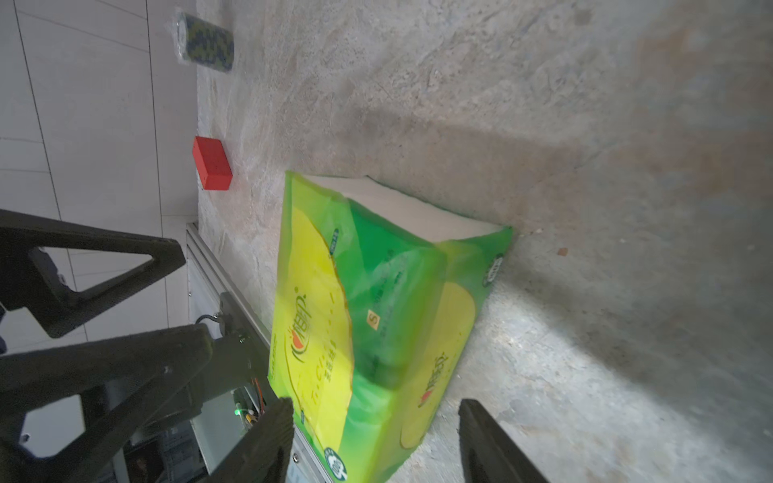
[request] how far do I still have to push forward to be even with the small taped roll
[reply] 30cm
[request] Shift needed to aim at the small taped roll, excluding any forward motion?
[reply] left 19cm, then up 15cm
